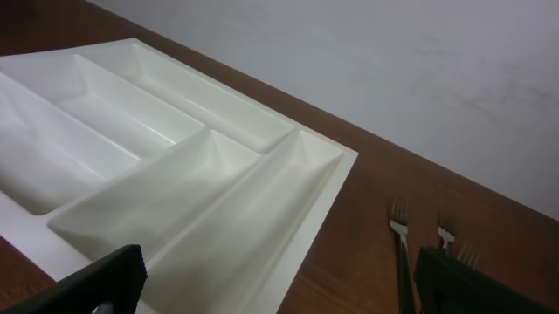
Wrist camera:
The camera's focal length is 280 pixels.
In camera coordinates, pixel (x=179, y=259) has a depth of 0.255 m.
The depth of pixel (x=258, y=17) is 0.605 m.
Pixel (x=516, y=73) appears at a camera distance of 0.469 m.
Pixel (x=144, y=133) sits 0.383 m from the camera.
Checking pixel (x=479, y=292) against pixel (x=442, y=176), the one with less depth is pixel (x=479, y=292).
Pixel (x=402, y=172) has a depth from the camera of 0.506 m.
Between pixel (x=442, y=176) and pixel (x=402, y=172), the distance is 0.100 m.
